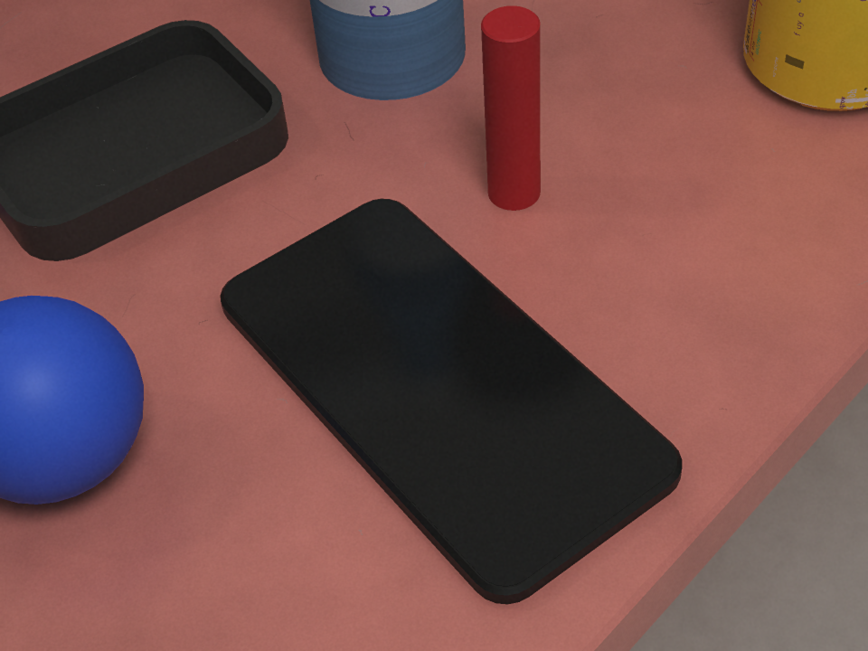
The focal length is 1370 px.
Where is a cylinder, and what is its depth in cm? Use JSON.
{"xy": [512, 106], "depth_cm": 45.8}
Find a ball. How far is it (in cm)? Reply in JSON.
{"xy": [62, 399], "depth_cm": 38.3}
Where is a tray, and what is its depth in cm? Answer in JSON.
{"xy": [132, 137], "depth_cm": 52.9}
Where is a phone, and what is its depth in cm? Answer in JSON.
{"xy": [452, 398], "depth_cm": 43.0}
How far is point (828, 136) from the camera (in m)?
0.51
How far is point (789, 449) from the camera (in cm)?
43.5
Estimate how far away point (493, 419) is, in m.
0.42
